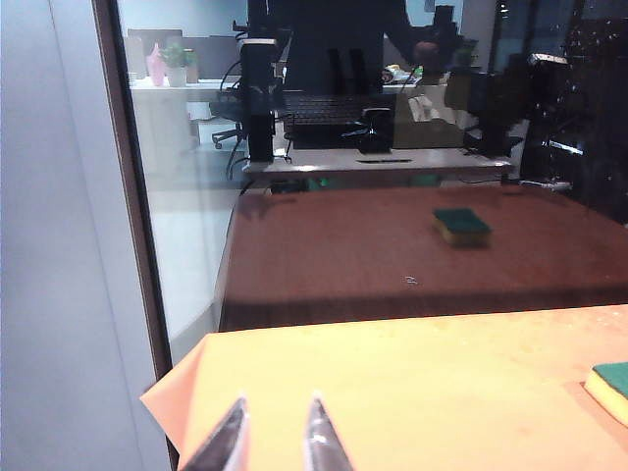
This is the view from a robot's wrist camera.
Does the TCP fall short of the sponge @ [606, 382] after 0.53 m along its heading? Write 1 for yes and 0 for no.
0
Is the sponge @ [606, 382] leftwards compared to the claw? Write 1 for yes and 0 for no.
0
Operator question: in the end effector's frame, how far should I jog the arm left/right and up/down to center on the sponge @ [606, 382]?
right: 0.256 m, then down: 0.221 m
